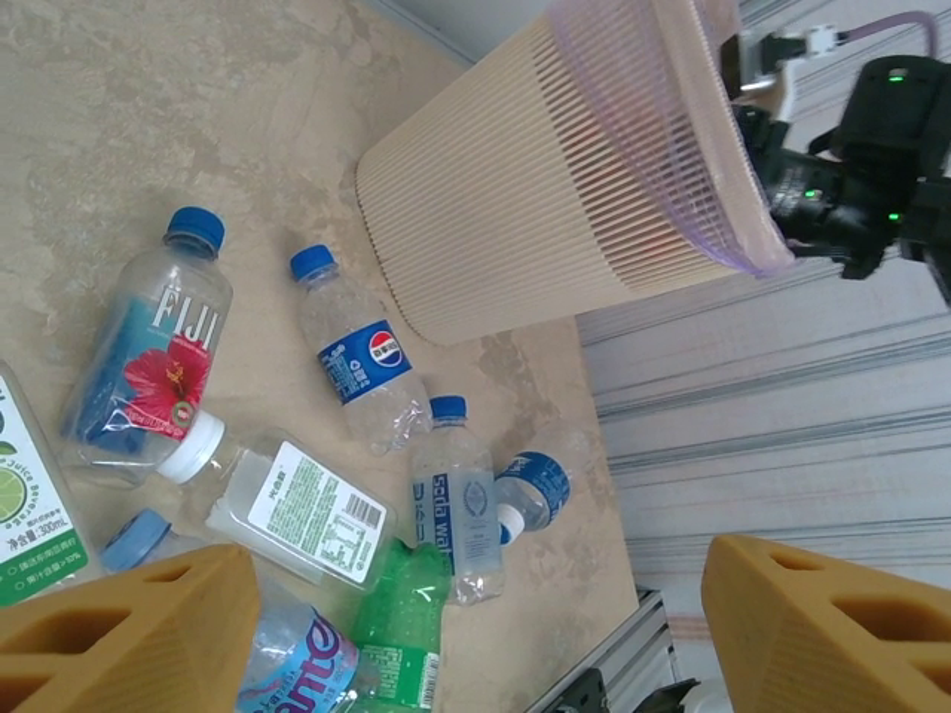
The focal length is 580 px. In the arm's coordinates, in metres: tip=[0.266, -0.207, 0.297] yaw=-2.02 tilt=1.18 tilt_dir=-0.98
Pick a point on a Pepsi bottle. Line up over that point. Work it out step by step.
Pepsi bottle: at (357, 364)
Where the gripper would land: left of the picture
Error right in the picture: about 0.155 m
Error up in the picture: about 0.161 m
Picture right, in the arm's axes = (cos(yaw), sin(yaw)) = (cos(-2.02), sin(-2.02)) = (-0.434, -0.901)
Picture up, in the arm's axes = (-sin(yaw), cos(yaw)) = (0.901, -0.434)
Move = error right * picture right + error up * picture up = 0.155 * (-0.434, -0.901) + 0.161 * (0.901, -0.434) = (0.078, -0.210) m
New position = tip + move = (0.266, -0.207) + (0.078, -0.210) = (0.344, -0.417) m
Distance to move = sqrt(0.078^2 + (-0.210)^2) = 0.224 m
Lined up before moving (within 0.02 m)? 0.224 >= 0.02, so no
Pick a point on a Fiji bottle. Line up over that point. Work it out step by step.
Fiji bottle: at (149, 357)
Where the gripper would land: left of the picture
Error right in the picture: about 0.020 m
Error up in the picture: about 0.112 m
Picture right, in the arm's axes = (cos(yaw), sin(yaw)) = (cos(-2.02), sin(-2.02)) = (-0.434, -0.901)
Picture up, in the arm's axes = (-sin(yaw), cos(yaw)) = (0.901, -0.434)
Move = error right * picture right + error up * picture up = 0.020 * (-0.434, -0.901) + 0.112 * (0.901, -0.434) = (0.092, -0.067) m
New position = tip + move = (0.266, -0.207) + (0.092, -0.067) = (0.358, -0.274) m
Distance to move = sqrt(0.092^2 + (-0.067)^2) = 0.114 m
Lined up before moving (within 0.02 m)? 0.114 >= 0.02, so no
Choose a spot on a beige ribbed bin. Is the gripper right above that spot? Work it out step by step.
Beige ribbed bin: at (519, 208)
Where the gripper would land: left of the picture
Error right in the picture: about 0.197 m
Error up in the picture: about 0.268 m
Picture right, in the arm's axes = (cos(yaw), sin(yaw)) = (cos(-2.02), sin(-2.02)) = (-0.434, -0.901)
Picture up, in the arm's axes = (-sin(yaw), cos(yaw)) = (0.901, -0.434)
Move = error right * picture right + error up * picture up = 0.197 * (-0.434, -0.901) + 0.268 * (0.901, -0.434) = (0.156, -0.294) m
New position = tip + move = (0.266, -0.207) + (0.156, -0.294) = (0.422, -0.501) m
Distance to move = sqrt(0.156^2 + (-0.294)^2) = 0.333 m
Lined up (within 0.02 m)? 0.333 >= 0.02, so no
